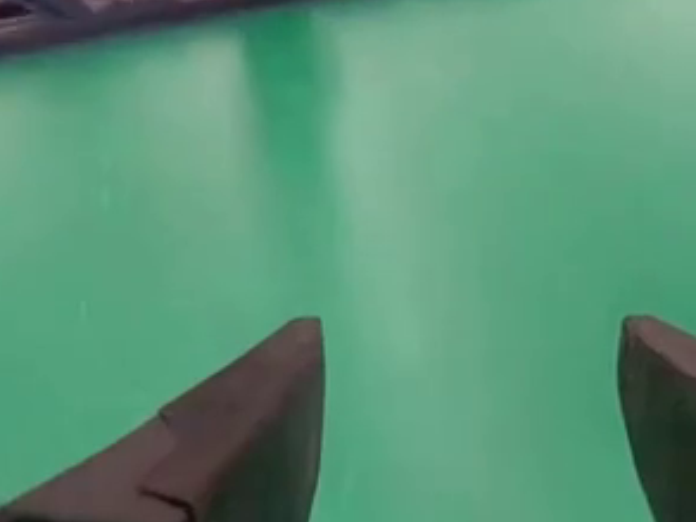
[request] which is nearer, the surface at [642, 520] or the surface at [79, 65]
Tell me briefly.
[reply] The surface at [642, 520] is nearer the lens.
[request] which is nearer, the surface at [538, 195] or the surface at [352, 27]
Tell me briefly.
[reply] The surface at [538, 195] is nearer the lens.
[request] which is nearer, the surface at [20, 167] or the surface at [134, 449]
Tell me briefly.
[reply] The surface at [134, 449] is nearer the lens.
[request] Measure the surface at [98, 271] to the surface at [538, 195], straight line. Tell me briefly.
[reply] It's about 0.221 m.
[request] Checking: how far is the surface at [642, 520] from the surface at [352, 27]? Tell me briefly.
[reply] Roughly 0.389 m in a straight line.
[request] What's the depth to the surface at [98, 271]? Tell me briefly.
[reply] 0.381 m from the camera.
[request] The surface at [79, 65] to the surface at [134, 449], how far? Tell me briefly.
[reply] The distance is about 0.518 m.
